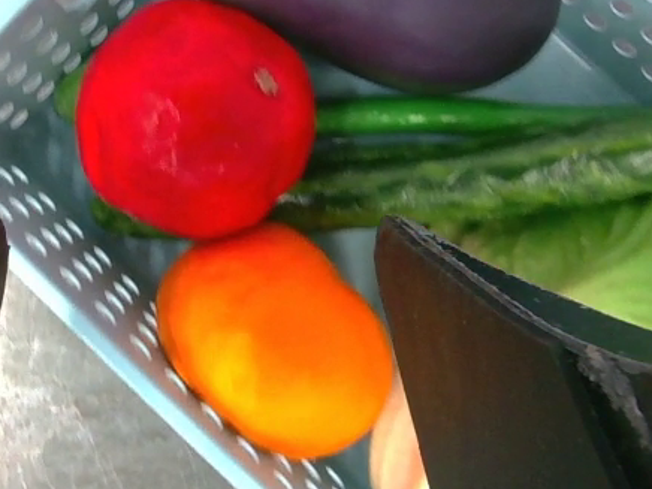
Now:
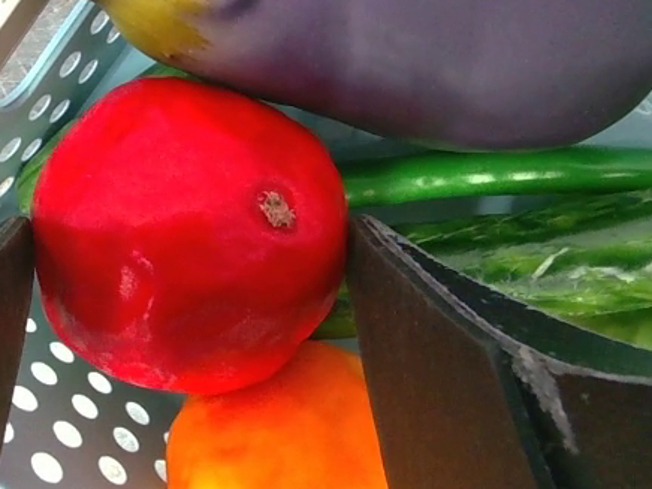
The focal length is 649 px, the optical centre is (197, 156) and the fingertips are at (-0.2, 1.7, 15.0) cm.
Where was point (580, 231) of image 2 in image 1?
[481, 150]
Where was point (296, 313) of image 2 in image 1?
[276, 160]
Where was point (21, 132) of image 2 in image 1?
[72, 41]
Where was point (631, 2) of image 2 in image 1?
out of view
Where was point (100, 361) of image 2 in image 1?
[127, 185]
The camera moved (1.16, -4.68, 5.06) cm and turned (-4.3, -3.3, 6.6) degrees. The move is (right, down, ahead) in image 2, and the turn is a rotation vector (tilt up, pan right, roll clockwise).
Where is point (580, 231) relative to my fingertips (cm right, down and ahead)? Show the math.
Same point in image 1: (481, 150)
Lens distortion: small
Without the rotation = (481, 150) rotated by (4.3, 3.3, -6.6) degrees = (523, 64)
Shift in y = 64 − 231 = -167 px
Pixels from centre = 64 − 156 = -92 px
Depth = (focal length × move down − pixels from centre × move ahead) / shift = (649 × (-4.68) − (-92) × 5.06) / (-167) = (-3037.32 − (-465.52)) / (-167) = -2571.8 / (-167) = 15.4 cm
Right of the camera = (x − centre x) × depth / focal length = (580 − 197) × 15.4 / 649 = 9.1 cm
Down from the camera = (y − centre y) × depth / focal length = (231 − 156) × 15.4 / 649 = 1.8 cm
Offset = (right, down, depth) − fingertips = (9.1, 1.8, 15.4) − (-0.2, 1.7, 15.0) = (9.3, 0.1, 0.4) cm
Would closing now pinch that exact spot? no
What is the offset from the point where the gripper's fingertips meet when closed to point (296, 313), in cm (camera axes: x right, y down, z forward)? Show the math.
Same point in image 1: (276, 160)
Lens distortion: small
Without the rotation = (276, 160) rotated by (4.3, 3.3, -6.6) degrees = (312, 100)
Shift in y = 100 − 313 = -213 px
Pixels from centre = 100 − 156 = -56 px
Depth = (focal length × move down − pixels from centre × move ahead) / shift = (649 × (-4.68) − (-56) × 5.06) / (-213) = (-3037.32 − (-283.36)) / (-213) = -2753.96 / (-213) = 12.9 cm
Right of the camera = (x − centre x) × depth / focal length = (296 − 197) × 12.9 / 649 = 2.0 cm
Down from the camera = (y − centre y) × depth / focal length = (313 − 156) × 12.9 / 649 = 3.1 cm
Offset = (right, down, depth) − fingertips = (2.0, 3.1, 12.9) − (-0.2, 1.7, 15.0) = (2.2, 1.4, -2.1) cm
Would closing now pinch that exact spot? maybe
